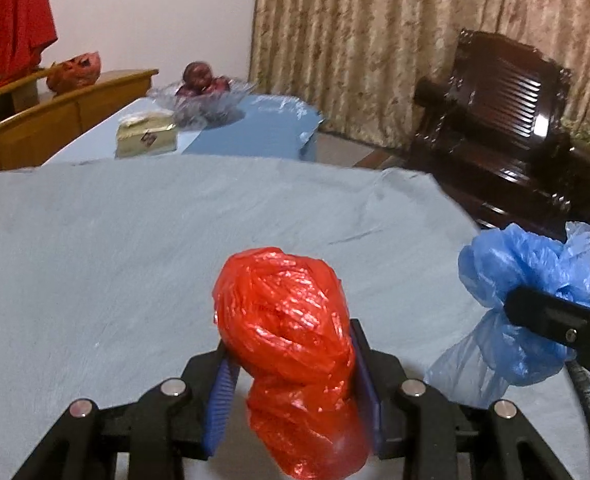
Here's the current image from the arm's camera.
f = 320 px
| the surface at x=301, y=42 z distance from camera | 201cm |
| the surface at x=471, y=77 depth value | 141cm |
| distance from the surface at x=315, y=11 to the surface at x=471, y=77 | 118cm |
| depth of the surface at x=221, y=358 | 9cm |
| deeper of the surface at x=473, y=202 and the surface at x=78, y=310 | the surface at x=473, y=202 |
| measured depth of the surface at x=315, y=11 | 183cm |
